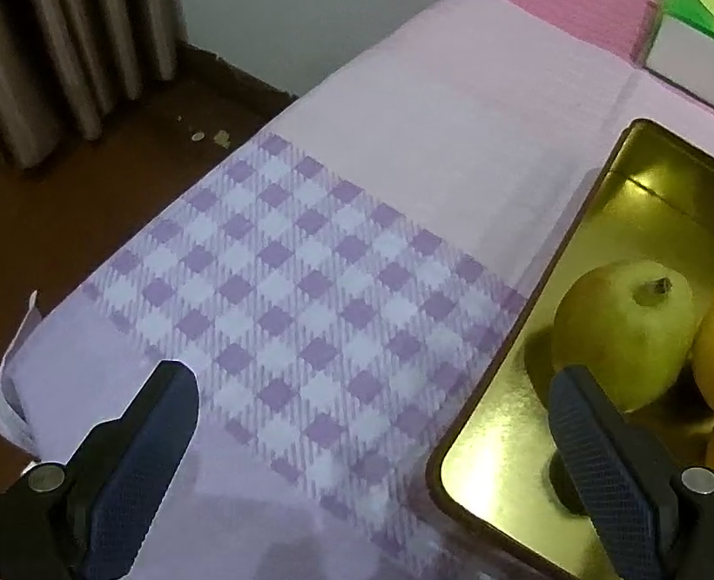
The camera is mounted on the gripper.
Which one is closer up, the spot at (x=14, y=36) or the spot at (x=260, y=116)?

spot at (x=14, y=36)

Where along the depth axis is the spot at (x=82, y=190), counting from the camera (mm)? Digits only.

908

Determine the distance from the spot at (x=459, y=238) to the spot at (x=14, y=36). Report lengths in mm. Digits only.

857

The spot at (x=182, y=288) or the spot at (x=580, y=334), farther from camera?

spot at (x=182, y=288)

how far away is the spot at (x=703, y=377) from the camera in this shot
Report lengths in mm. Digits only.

183

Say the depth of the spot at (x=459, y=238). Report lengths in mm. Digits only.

269

